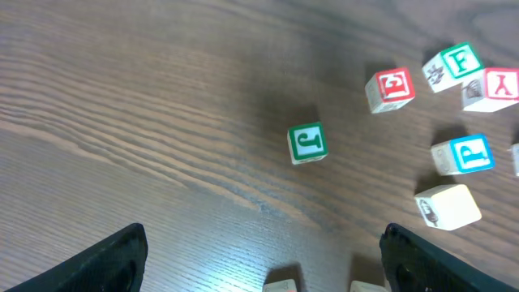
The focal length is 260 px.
What distance is the cube located at (390, 88) from the camera at? -> About 9.3 inches
What distance is the pale block located at (305, 136) from the camera at? -> About 9.2 inches
In the wrist cam view, is the cube located at (390, 88) up or down from where the gripper points, and by how much? -> 0.6 inches up
Relative to the gripper, how far over to the left or right is the pale block located at (305, 136)? -> 1.5 inches right
If I wanted my jaws lined up with the cube located at (390, 88), how far would I slide sideways? -> 4.6 inches right
